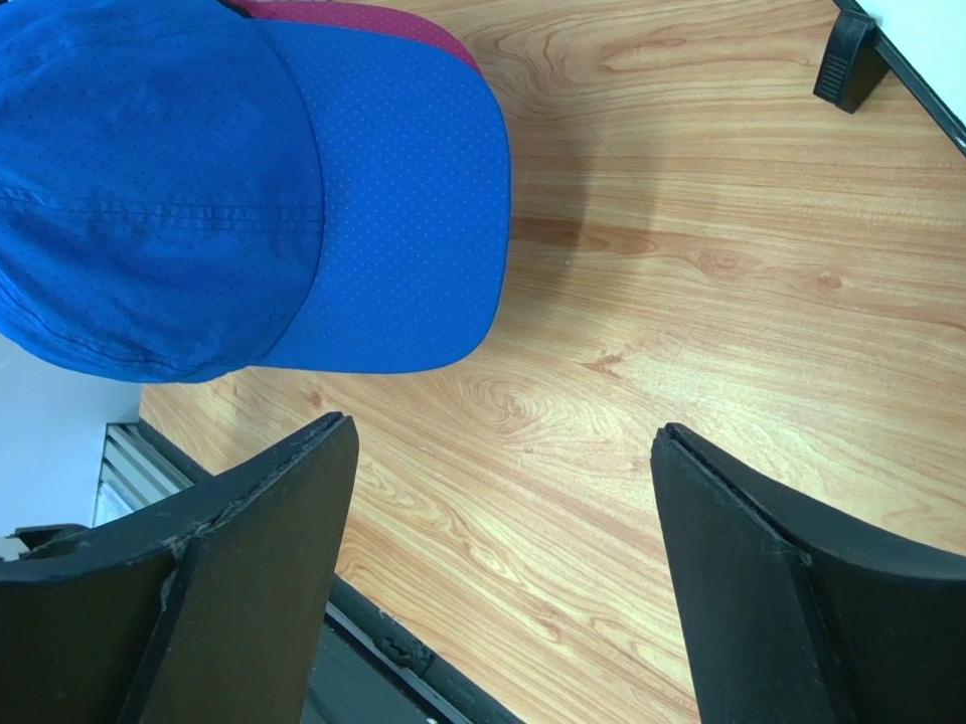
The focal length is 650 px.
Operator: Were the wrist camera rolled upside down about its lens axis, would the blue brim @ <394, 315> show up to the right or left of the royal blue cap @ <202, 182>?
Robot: left
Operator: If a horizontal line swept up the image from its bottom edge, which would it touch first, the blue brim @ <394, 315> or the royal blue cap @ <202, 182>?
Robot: the blue brim
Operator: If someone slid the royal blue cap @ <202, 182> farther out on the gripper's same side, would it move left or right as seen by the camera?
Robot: left
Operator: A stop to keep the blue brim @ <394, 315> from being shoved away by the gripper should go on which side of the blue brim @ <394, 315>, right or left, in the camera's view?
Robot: left
